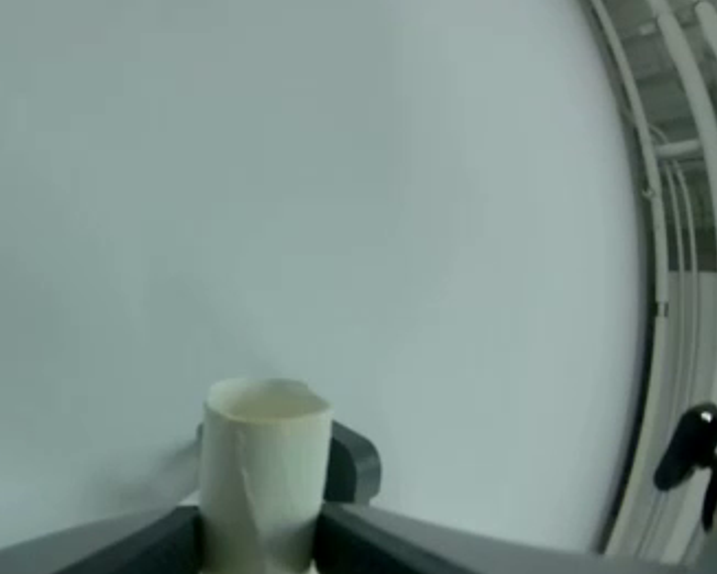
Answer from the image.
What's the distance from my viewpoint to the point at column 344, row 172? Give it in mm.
290
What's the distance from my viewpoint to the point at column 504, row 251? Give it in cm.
39.5
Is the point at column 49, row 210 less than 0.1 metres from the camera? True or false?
false
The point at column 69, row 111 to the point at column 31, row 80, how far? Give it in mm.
44
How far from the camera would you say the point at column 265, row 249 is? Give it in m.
0.246
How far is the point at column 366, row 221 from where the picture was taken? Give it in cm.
29.9
